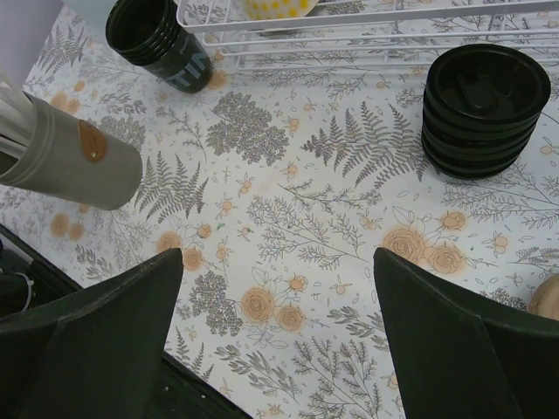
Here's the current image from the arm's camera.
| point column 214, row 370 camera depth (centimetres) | 39.6 |
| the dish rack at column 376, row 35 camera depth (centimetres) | 38.4 |
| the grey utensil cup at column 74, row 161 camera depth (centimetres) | 39.6 |
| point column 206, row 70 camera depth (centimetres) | 46.1 |
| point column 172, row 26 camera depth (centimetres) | 37.8 |
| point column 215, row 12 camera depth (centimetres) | 50.4 |
